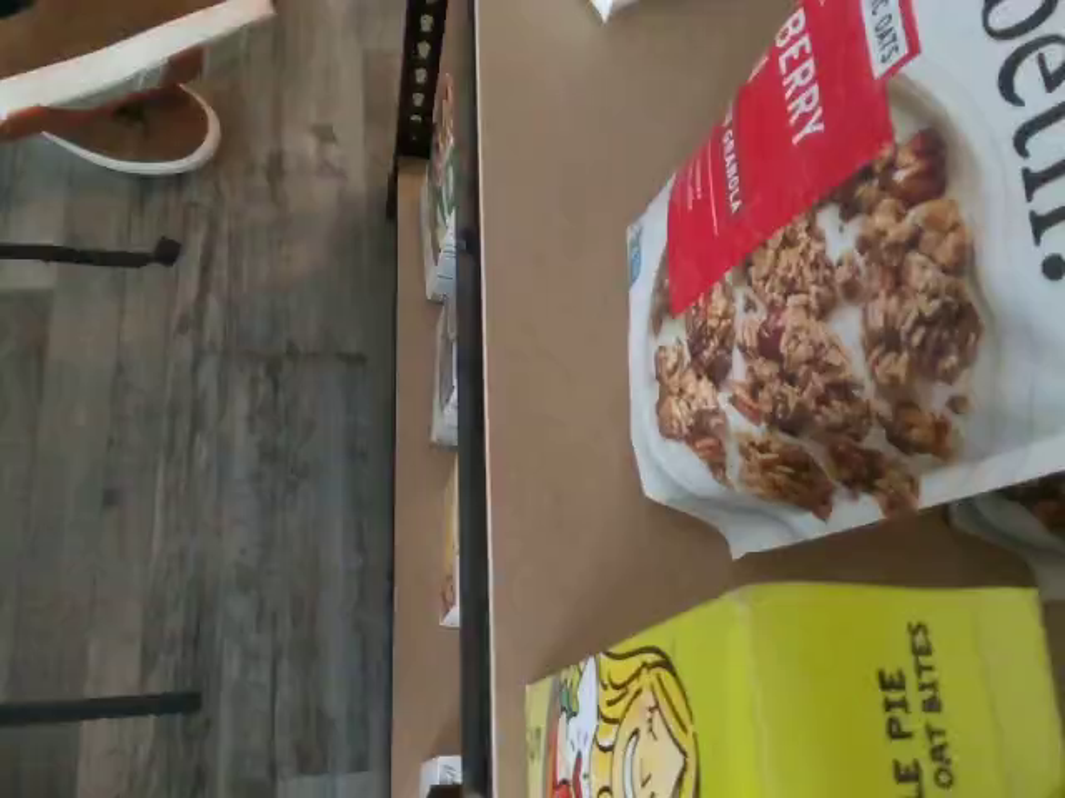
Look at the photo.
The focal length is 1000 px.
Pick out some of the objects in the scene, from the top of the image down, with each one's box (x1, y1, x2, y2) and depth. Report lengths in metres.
- granola bag: [629, 0, 1065, 555], 0.217 m
- brown shoe: [0, 0, 273, 138], 0.959 m
- brown shoe: [43, 86, 220, 176], 1.085 m
- small white box: [431, 298, 458, 447], 0.899 m
- yellow oat bites box: [526, 585, 1065, 798], 0.140 m

